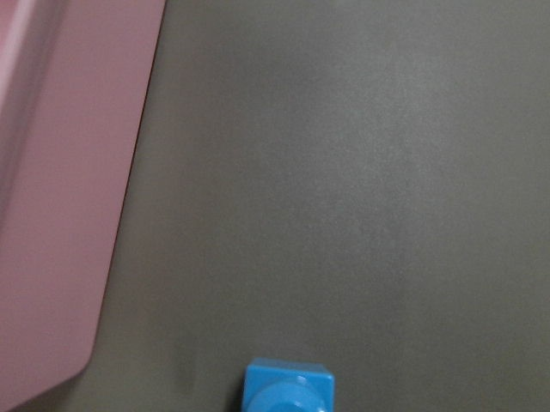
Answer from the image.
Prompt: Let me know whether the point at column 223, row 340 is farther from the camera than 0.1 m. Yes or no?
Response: yes

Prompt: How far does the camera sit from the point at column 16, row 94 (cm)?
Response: Somewhere near 10.1 cm.

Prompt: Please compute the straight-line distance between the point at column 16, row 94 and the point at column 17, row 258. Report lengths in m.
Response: Approximately 0.044 m.

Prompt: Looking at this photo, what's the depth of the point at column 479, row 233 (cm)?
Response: It's 19.1 cm away.

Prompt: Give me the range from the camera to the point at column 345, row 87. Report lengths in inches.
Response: It's roughly 8.5 in from the lens.

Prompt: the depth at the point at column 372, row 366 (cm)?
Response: Maybe 17.4 cm.

